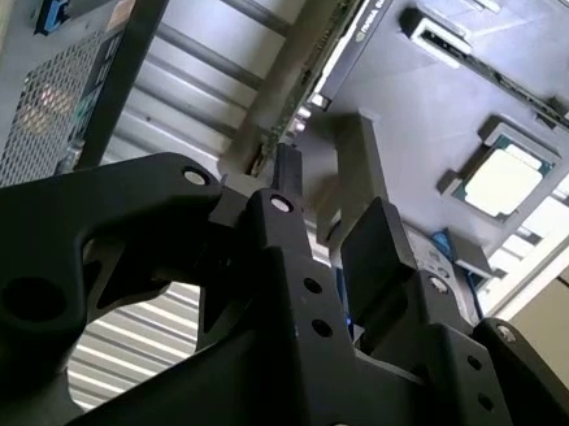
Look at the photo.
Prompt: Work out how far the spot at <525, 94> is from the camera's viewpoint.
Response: 0.314 m.

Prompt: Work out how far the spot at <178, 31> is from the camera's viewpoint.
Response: 0.322 m.

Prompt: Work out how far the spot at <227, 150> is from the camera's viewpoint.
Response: 0.359 m.

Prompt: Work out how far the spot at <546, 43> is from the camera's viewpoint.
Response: 0.306 m.

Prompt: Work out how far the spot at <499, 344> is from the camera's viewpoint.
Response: 0.106 m.

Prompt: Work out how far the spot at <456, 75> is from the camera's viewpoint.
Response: 0.320 m.

